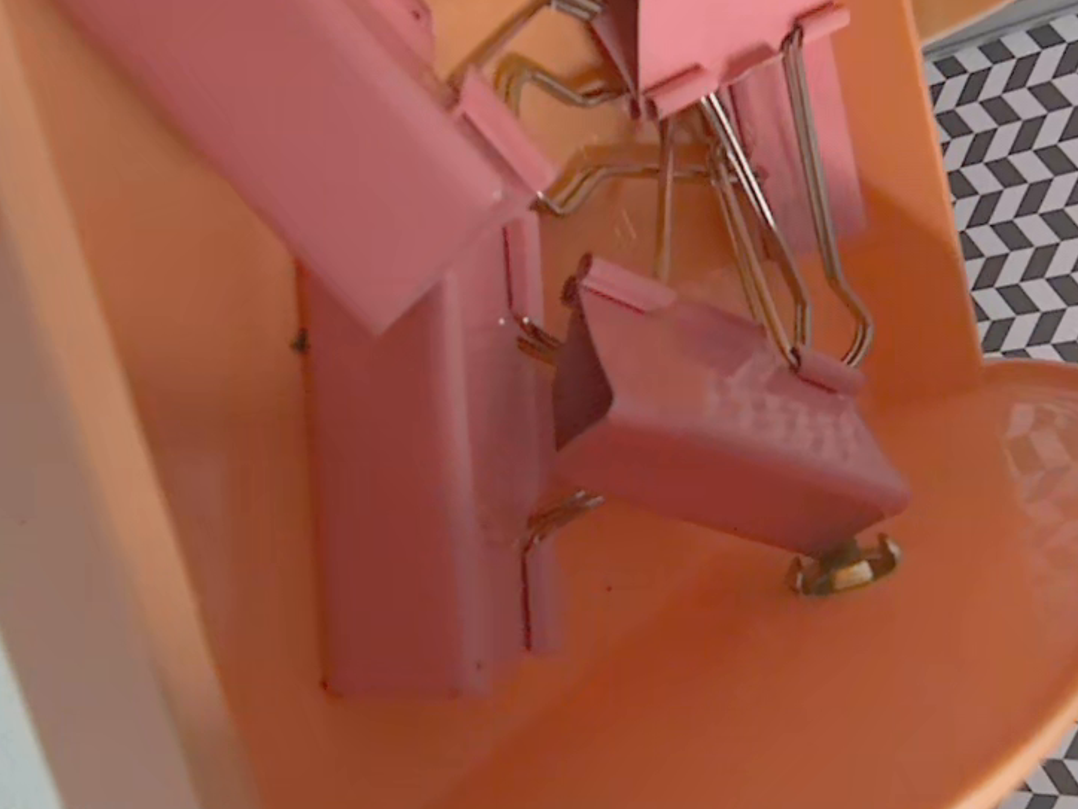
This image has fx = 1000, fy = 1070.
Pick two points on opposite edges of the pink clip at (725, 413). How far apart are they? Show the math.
Real size ≈ 4.8 cm
Opposite edges: (558, 364), (889, 462)
Apparent size = √((889 − 558)² + (462 − 364)²) = 345 px
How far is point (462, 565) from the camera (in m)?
0.117
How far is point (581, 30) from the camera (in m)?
0.162
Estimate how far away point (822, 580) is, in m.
0.129
